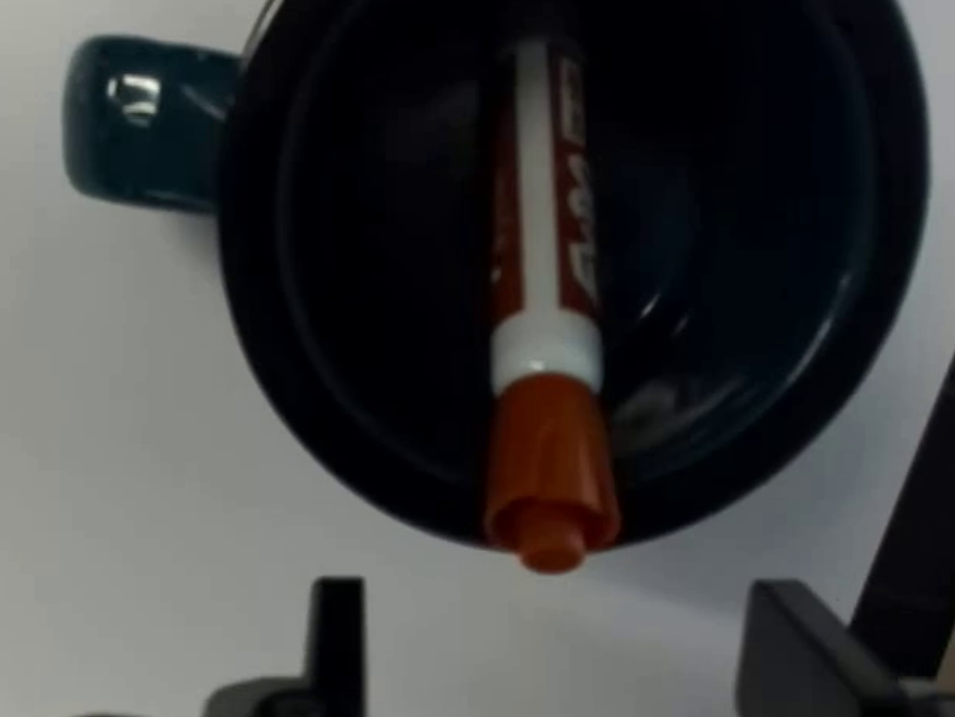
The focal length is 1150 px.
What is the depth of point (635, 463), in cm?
17.7
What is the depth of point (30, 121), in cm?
24.7
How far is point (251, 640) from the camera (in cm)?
28.0
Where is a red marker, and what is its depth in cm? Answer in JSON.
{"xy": [548, 518], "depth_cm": 15.9}
